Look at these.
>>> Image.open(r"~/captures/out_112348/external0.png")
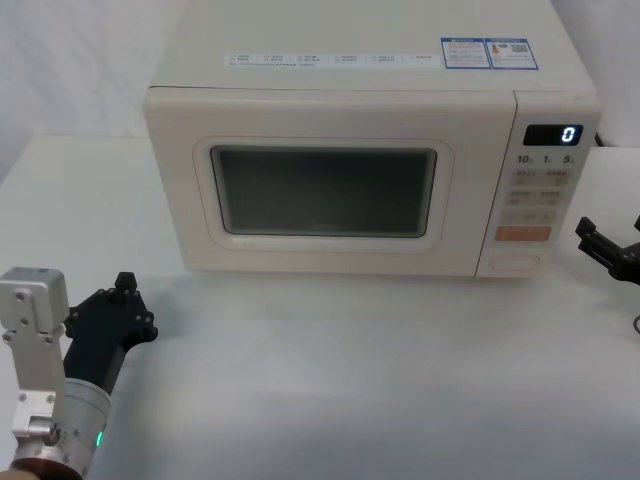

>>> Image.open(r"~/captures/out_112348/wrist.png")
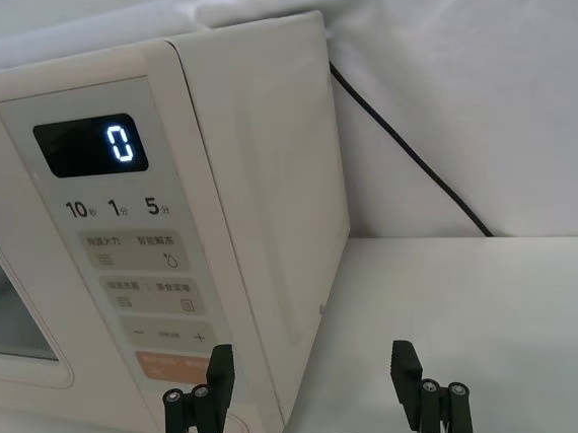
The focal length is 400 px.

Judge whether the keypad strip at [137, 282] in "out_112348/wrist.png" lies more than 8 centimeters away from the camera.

yes

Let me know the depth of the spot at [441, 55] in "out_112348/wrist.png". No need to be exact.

37 centimeters

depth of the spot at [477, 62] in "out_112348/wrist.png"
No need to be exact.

36 centimeters

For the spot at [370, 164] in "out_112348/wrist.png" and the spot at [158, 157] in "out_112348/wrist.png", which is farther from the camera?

the spot at [370, 164] in "out_112348/wrist.png"

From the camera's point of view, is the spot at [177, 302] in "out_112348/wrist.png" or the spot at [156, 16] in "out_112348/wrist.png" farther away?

the spot at [156, 16] in "out_112348/wrist.png"

